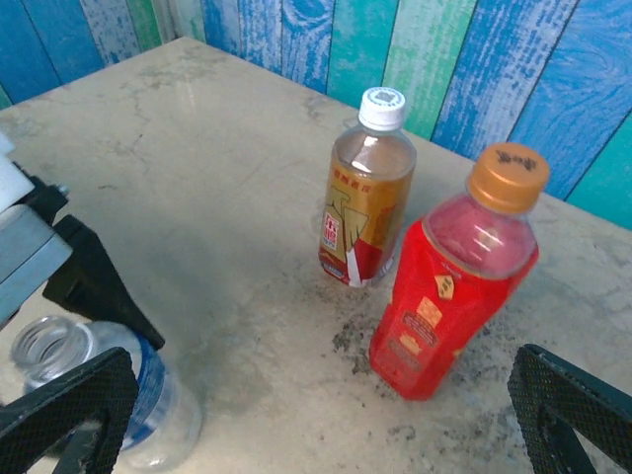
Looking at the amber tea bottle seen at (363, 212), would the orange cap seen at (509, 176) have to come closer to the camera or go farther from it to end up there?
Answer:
farther
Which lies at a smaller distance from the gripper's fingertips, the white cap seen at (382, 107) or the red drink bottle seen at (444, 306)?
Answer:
red drink bottle
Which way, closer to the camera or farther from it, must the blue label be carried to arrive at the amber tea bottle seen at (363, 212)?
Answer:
farther
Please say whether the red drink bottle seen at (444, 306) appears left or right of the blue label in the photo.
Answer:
right
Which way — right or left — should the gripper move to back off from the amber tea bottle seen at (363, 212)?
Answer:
left
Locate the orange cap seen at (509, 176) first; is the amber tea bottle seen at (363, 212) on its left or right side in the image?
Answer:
left
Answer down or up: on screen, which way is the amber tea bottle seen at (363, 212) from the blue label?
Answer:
up
